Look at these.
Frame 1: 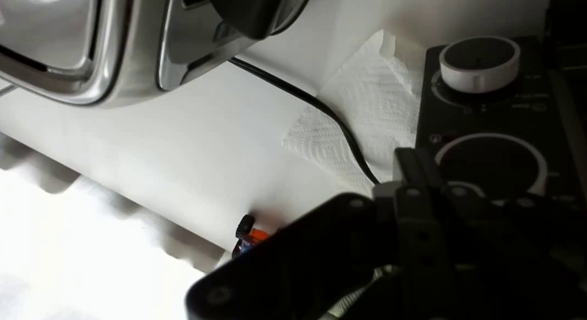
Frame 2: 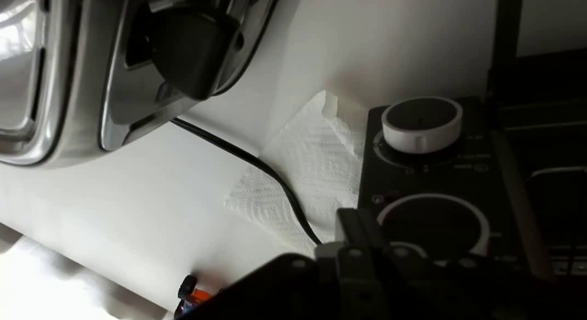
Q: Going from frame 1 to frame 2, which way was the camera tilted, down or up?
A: Up
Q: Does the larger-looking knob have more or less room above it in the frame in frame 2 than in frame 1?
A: More
